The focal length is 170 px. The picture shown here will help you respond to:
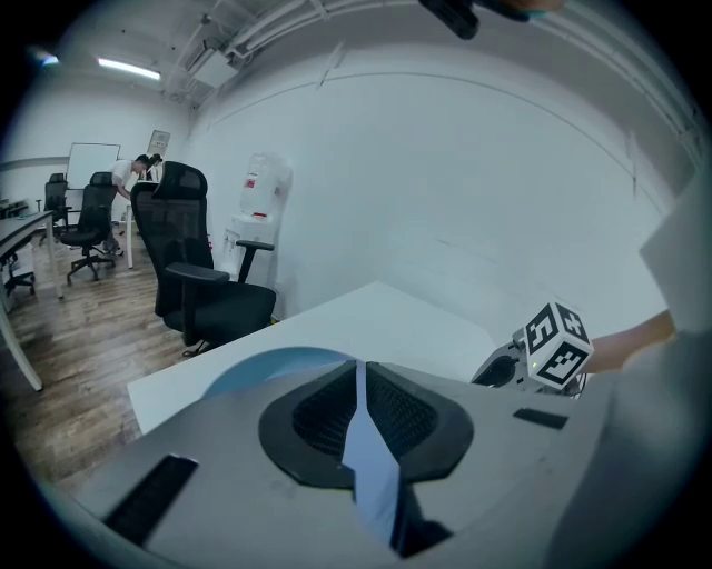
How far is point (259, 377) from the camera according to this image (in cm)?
17.5

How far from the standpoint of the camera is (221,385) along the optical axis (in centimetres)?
12.8

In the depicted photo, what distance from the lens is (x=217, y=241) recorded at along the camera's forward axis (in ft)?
5.152

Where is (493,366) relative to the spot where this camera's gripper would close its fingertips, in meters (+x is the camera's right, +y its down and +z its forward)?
(0.218, 0.091, 0.114)

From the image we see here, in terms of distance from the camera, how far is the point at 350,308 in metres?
0.473

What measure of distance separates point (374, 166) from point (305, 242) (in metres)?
0.649

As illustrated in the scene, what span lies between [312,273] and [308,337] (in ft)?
2.803

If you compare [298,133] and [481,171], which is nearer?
[481,171]

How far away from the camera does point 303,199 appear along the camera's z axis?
1.050 metres

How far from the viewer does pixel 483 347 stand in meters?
0.495

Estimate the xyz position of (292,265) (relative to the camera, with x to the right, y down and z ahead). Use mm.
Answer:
(-496, -120, 1164)

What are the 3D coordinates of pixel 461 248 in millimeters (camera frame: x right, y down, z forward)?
(496, -164, 749)

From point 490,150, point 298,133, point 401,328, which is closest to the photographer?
point 401,328

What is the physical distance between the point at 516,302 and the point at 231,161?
8.924 ft

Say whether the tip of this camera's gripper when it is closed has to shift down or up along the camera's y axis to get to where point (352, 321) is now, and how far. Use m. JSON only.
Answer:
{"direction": "down", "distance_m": 0.047}

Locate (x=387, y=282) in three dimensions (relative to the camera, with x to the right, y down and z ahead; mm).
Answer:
(150, 7, 918)

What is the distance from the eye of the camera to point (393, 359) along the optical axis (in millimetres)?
319

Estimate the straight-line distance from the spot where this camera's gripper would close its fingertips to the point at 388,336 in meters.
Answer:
0.307

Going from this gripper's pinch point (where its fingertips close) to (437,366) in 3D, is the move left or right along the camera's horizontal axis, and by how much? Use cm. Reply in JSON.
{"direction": "right", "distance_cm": 16.6}

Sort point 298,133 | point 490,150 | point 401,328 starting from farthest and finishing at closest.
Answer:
point 298,133 > point 490,150 > point 401,328

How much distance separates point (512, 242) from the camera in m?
0.644

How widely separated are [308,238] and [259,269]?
1.546 ft

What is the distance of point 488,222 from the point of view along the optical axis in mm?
676

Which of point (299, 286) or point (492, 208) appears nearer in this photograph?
point (492, 208)

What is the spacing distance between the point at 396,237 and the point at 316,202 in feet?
1.882

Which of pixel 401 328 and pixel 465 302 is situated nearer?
pixel 401 328

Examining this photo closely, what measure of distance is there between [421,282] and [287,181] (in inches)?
45.40
